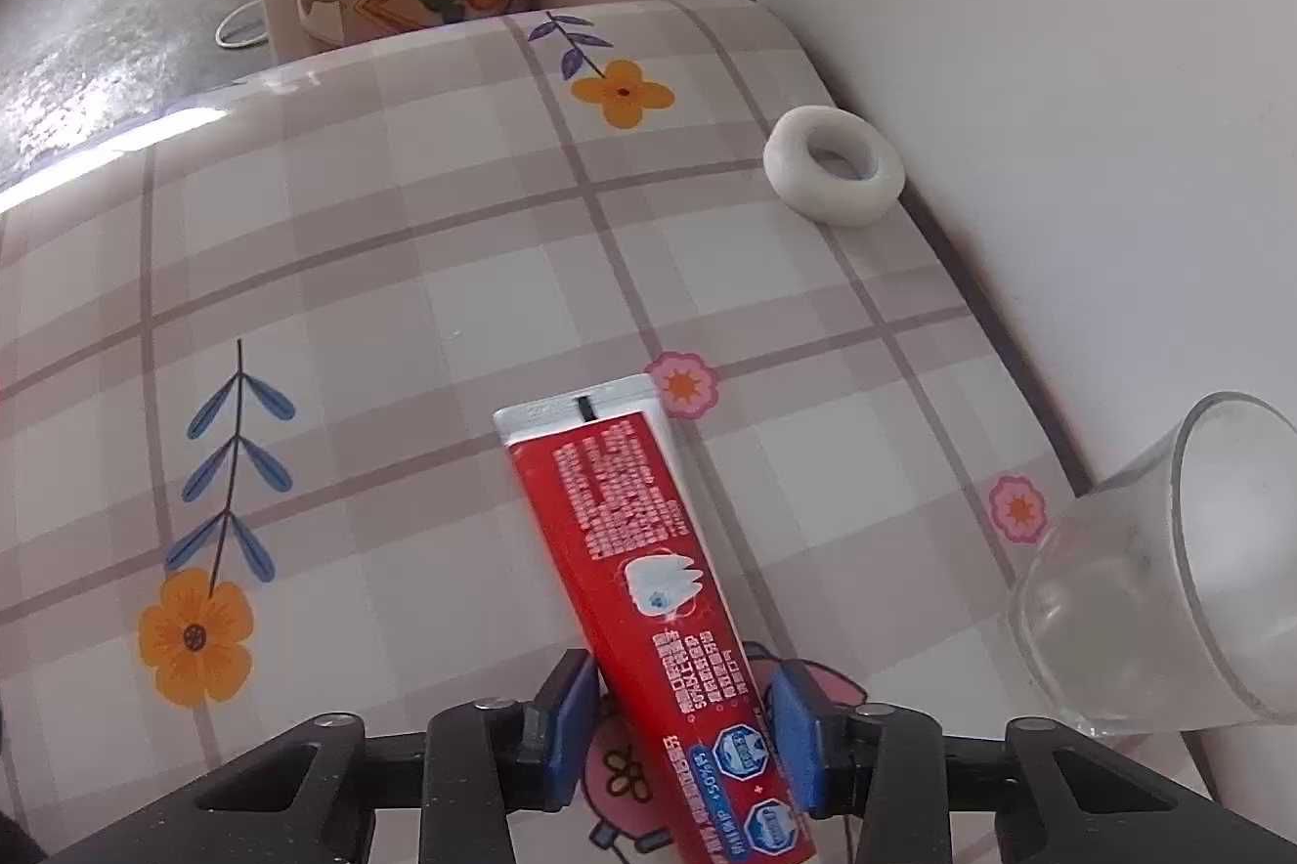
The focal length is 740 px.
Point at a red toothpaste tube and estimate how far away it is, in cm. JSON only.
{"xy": [646, 584], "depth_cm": 14.5}
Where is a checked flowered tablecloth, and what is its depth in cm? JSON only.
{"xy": [343, 330], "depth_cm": 18.0}
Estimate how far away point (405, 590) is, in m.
0.163
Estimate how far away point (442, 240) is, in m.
0.194
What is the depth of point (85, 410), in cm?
15.7
